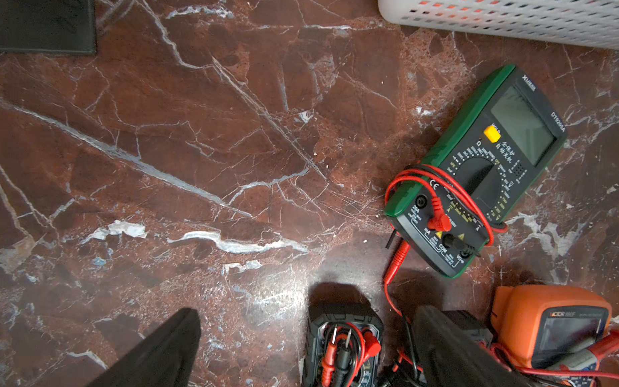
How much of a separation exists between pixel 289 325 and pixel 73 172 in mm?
229

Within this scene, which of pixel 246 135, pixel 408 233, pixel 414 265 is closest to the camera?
pixel 408 233

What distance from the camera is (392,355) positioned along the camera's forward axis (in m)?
0.231

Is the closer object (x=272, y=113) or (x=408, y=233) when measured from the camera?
(x=408, y=233)

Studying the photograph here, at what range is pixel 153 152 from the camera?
19.3 cm

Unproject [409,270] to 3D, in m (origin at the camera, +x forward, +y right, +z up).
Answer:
(0.226, 0.100, -0.071)

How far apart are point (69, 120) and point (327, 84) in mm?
222

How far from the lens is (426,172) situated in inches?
7.03

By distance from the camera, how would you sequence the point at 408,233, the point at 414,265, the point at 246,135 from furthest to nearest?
the point at 414,265 > the point at 246,135 > the point at 408,233

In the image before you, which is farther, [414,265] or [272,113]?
[414,265]

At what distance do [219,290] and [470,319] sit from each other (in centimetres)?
22.2

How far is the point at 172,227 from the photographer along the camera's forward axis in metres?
0.200

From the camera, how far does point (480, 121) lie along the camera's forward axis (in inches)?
7.36

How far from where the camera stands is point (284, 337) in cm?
21.8

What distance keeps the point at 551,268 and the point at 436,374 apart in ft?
0.870

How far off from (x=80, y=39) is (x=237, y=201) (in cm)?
17.5

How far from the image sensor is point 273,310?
21.5 centimetres

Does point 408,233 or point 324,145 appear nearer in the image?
point 408,233

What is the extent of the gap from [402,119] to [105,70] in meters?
0.262

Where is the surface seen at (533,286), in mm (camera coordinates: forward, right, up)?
(207, 203, -79)

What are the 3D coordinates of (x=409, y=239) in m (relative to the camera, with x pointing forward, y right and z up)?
(0.188, 0.083, -0.036)

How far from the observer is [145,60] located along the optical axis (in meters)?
0.187

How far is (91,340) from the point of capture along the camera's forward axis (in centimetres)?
20.0
